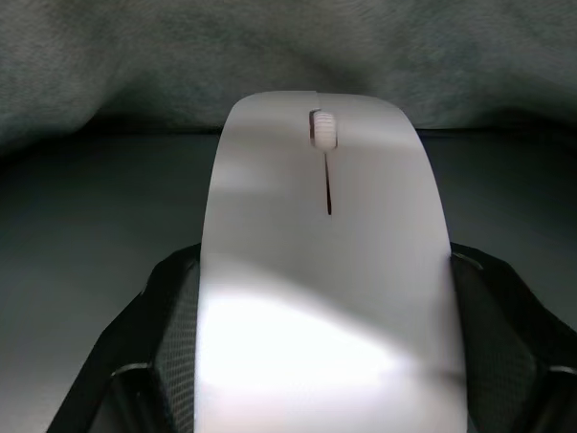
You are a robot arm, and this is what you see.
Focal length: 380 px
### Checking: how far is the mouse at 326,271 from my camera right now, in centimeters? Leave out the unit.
8.0

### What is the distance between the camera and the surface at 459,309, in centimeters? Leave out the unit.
8.2

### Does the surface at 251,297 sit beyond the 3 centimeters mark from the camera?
yes

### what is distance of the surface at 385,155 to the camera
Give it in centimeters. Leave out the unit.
9.9

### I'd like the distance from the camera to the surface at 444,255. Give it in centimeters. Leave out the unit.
8.6

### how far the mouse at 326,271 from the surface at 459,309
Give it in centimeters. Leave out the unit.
3.0

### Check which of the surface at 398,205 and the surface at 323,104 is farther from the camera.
surface at 323,104

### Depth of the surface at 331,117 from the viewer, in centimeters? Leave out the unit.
10.5

